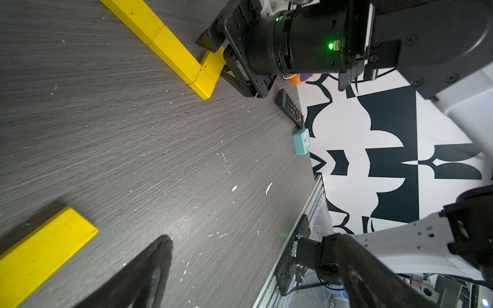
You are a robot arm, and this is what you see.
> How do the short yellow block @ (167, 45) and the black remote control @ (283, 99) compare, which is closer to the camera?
short yellow block
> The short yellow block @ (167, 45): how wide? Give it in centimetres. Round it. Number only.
3
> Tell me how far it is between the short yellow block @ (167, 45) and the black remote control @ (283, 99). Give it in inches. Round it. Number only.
12
